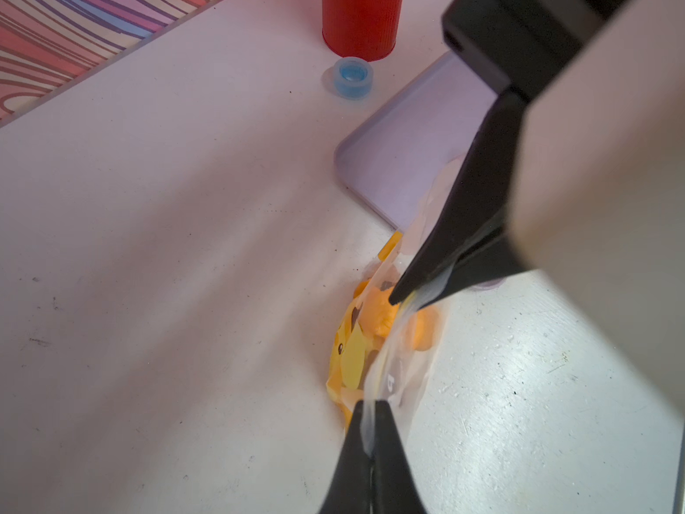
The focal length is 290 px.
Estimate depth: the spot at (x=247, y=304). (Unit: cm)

around 27.2 cm

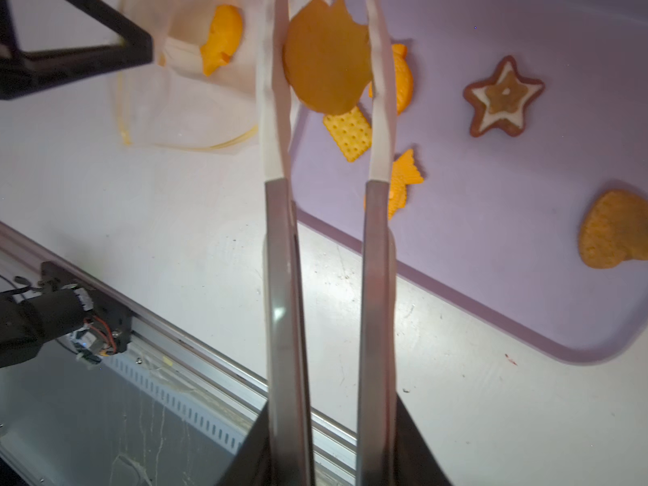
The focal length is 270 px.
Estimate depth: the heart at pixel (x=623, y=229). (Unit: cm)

around 18.3 cm

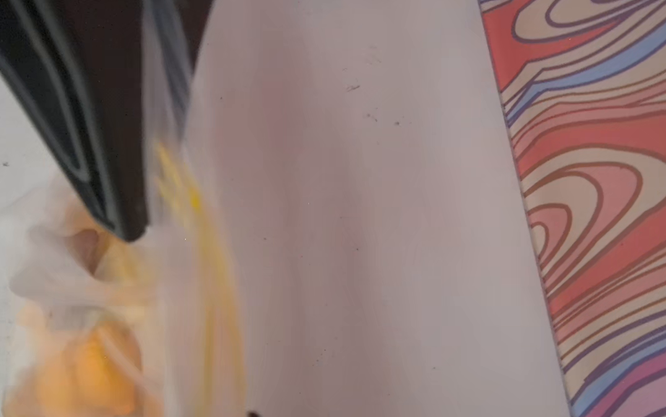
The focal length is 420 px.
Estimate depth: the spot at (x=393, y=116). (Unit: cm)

around 39.9 cm

